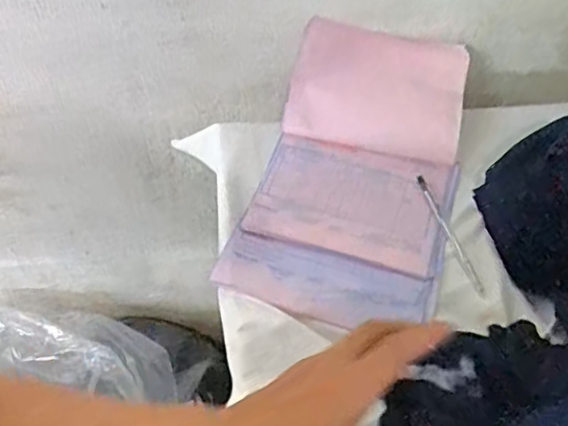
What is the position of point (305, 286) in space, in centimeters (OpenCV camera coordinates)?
(1.9, 6.6, 54.2)

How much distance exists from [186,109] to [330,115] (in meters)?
0.187

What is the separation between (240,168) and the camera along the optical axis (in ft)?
2.166

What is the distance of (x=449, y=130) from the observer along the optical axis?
650 mm

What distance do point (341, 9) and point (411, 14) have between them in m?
0.077

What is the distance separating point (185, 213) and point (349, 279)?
392mm

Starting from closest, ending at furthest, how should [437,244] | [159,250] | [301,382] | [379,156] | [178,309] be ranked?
[301,382] → [437,244] → [379,156] → [159,250] → [178,309]

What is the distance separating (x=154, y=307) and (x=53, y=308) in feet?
0.540

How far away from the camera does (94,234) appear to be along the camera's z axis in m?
0.889

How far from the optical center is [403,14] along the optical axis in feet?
2.188

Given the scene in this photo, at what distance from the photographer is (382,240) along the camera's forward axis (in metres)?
0.584

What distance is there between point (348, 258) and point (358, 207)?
0.065m

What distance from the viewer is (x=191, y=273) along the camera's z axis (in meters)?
0.988

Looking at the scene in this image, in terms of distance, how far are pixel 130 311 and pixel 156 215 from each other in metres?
0.248

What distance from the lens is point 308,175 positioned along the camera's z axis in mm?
635

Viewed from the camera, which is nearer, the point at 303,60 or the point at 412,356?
the point at 412,356

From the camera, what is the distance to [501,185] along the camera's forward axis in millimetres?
618

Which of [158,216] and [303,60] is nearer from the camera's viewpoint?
[303,60]

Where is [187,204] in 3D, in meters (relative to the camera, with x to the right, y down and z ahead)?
(-0.138, -0.012, 0.861)

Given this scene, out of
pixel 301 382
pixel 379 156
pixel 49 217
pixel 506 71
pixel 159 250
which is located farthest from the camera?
pixel 159 250

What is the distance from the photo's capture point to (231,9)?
0.665 m

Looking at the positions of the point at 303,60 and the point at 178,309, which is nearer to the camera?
the point at 303,60

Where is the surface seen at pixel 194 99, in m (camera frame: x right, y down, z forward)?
(-0.110, -0.139, 0.740)
